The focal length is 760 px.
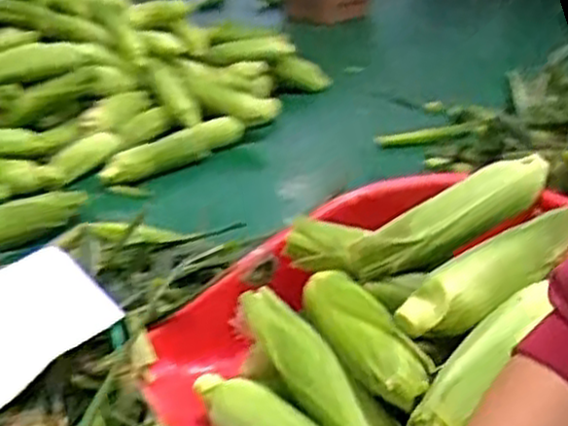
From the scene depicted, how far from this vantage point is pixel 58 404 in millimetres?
729

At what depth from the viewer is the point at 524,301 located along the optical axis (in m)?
0.652

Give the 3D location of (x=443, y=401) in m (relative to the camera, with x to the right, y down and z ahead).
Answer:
(0.119, 0.140, 0.575)

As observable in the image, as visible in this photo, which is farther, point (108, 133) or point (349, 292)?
point (108, 133)

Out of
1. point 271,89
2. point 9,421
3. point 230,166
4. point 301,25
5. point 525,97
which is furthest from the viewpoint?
point 301,25

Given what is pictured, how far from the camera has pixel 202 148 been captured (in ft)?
4.976

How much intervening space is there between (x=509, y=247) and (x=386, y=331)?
0.461 ft

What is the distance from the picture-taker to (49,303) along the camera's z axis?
2.549ft

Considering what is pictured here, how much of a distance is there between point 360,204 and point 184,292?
0.738ft

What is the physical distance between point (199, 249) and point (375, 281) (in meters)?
0.293

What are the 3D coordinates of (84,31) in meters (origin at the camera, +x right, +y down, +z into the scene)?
(-0.415, -0.377, 1.571)

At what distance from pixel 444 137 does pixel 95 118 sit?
2.411 ft

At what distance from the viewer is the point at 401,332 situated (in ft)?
2.140

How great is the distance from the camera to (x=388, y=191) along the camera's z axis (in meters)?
0.886

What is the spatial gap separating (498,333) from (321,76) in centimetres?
138.6

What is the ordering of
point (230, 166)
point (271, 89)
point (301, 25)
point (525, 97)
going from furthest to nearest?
point (301, 25), point (271, 89), point (230, 166), point (525, 97)

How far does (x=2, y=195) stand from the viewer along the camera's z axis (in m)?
1.281

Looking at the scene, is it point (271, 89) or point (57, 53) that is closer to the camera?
point (57, 53)

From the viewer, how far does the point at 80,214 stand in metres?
1.196

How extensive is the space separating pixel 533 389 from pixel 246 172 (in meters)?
1.162

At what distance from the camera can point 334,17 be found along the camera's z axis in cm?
286.6

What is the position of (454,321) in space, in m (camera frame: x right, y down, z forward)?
(0.145, 0.092, 0.659)

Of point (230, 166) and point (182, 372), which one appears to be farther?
point (230, 166)
